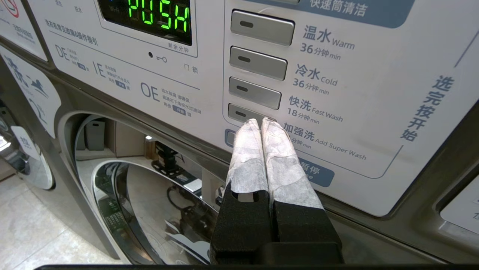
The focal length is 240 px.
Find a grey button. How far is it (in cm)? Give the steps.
Pixel: (247, 90)
Opposite edges: (229, 84), (279, 101)
Size in pixels = √((279 - 229)² + (101 - 84)²) = 53 px
Physical size ≈ 3.4 cm
Depth = focal length · physical size / size in pixels = 240 · 3.4 / 53 = 15.4 cm
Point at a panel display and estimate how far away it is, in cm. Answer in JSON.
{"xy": [158, 17], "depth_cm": 15.4}
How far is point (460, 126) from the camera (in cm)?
10.7
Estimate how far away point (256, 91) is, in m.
0.148
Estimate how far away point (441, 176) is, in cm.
12.4
